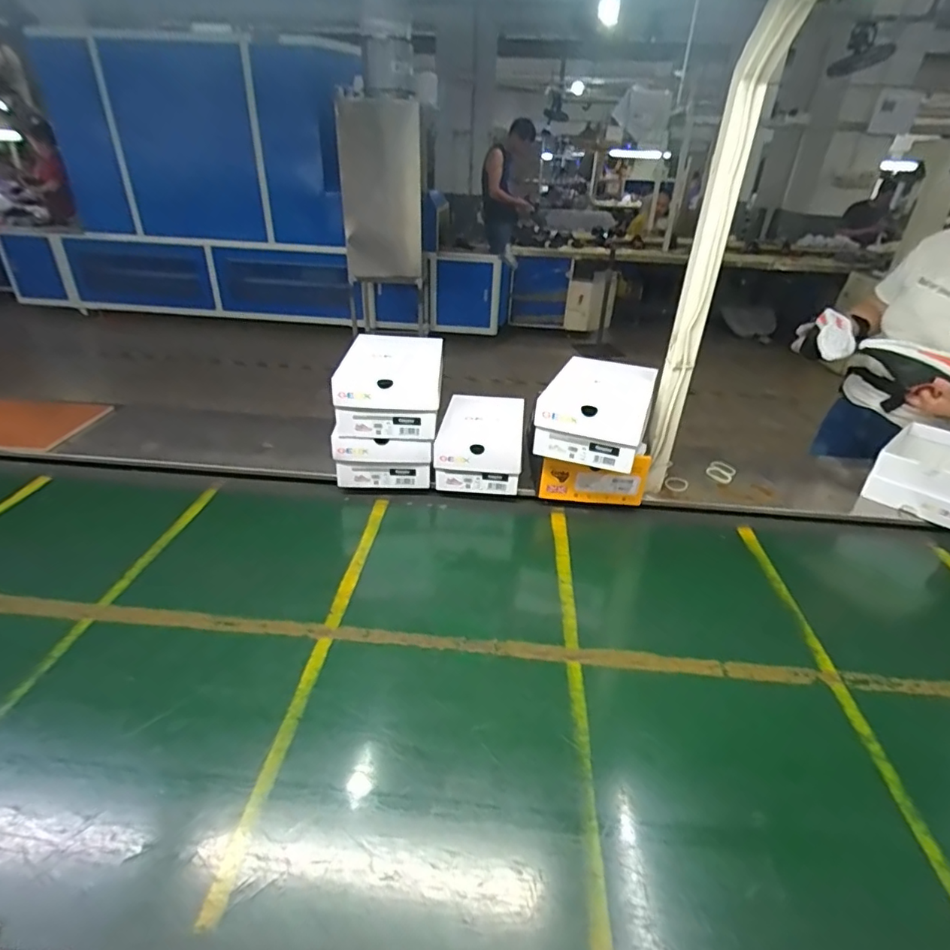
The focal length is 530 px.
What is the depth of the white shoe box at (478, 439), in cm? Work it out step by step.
Edge pixels: (478, 395), (478, 494)
Real span ≈ 20.9 cm
Span in pixels = 494 - 395 = 99 px
Depth = focal length * real span / span in pixels = 530 * 20.9 / 99 = 111.9 cm
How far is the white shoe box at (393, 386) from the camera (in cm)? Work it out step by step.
Edge pixels: (331, 386), (441, 386)
Real span ≈ 22.3 cm
Span in pixels = 441 - 331 = 110 px
Depth = focal length * real span / span in pixels = 530 * 22.3 / 110 = 107.4 cm
